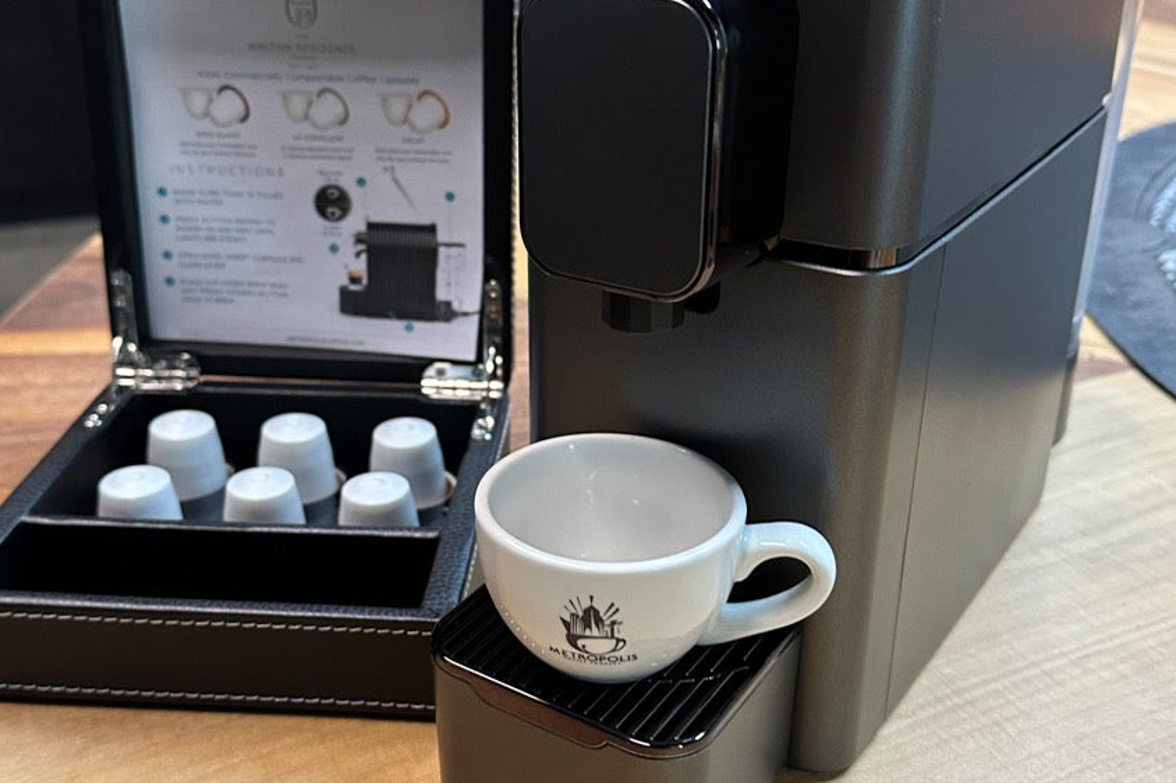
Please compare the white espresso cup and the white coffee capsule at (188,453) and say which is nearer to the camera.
the white espresso cup
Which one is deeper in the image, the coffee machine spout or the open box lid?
the open box lid
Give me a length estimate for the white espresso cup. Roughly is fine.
~11 cm
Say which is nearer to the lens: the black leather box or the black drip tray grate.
the black drip tray grate
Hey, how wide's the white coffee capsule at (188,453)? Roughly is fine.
~3 cm
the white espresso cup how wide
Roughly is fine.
~8 cm
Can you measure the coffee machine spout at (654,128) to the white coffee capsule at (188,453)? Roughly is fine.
~32 cm
